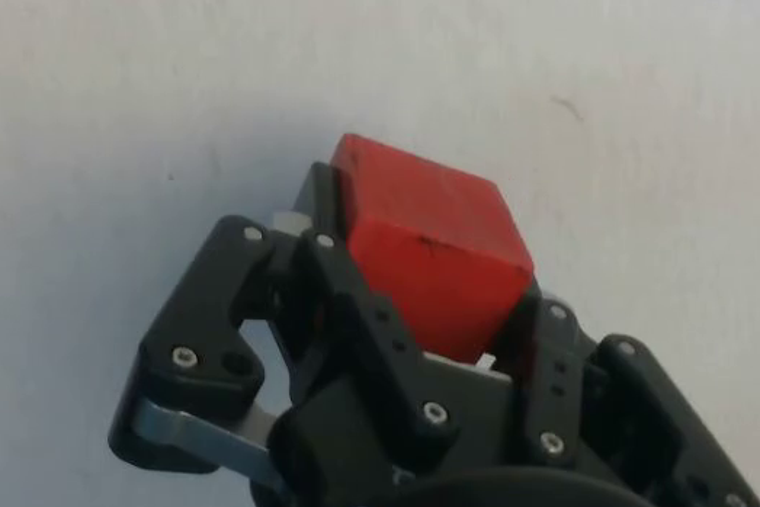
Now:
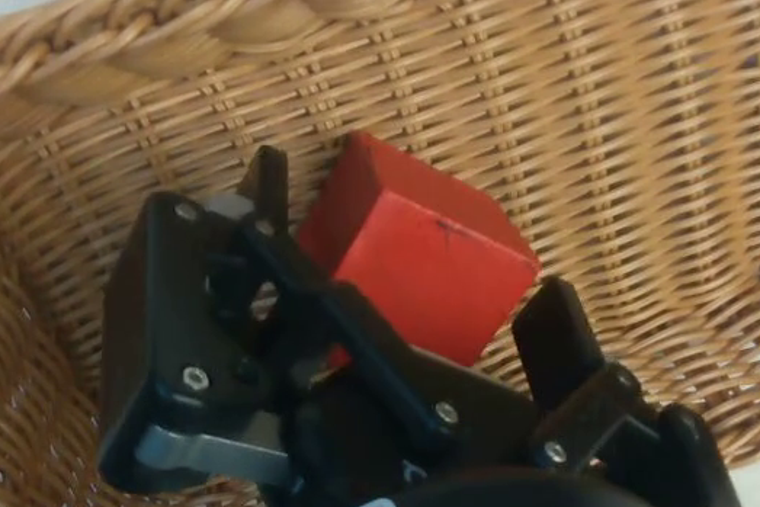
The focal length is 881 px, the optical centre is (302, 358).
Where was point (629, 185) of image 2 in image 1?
out of view
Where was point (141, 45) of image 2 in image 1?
out of view
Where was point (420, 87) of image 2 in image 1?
out of view
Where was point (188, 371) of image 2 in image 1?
moved
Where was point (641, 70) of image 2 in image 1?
out of view
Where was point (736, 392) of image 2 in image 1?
out of view
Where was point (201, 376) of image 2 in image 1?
moved
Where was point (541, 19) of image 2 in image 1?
out of view
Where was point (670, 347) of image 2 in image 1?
out of view
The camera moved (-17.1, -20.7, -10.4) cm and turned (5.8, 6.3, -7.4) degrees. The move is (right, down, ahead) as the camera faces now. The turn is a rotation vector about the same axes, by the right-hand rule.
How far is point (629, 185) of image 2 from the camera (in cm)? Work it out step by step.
In image 1: out of view, so can't triangulate
Depth ≈ 28.1 cm
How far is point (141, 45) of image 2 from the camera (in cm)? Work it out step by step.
In image 1: out of view, so can't triangulate
Depth ≈ 20.0 cm
